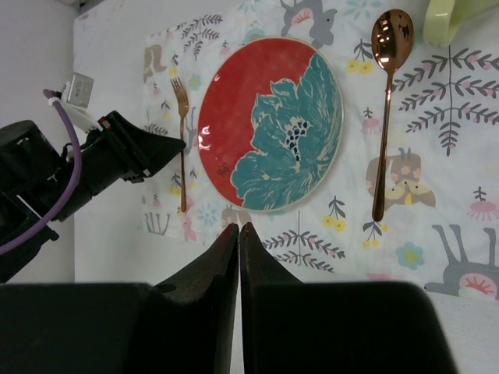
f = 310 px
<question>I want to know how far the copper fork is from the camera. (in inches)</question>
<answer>19.4in</answer>
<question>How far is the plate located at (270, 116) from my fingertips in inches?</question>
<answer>10.5in</answer>
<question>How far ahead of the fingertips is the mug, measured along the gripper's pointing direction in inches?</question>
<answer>5.4in</answer>
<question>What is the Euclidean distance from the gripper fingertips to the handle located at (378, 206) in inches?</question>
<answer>8.7in</answer>
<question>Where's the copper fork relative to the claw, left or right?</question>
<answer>left</answer>
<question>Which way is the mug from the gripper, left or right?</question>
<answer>right</answer>
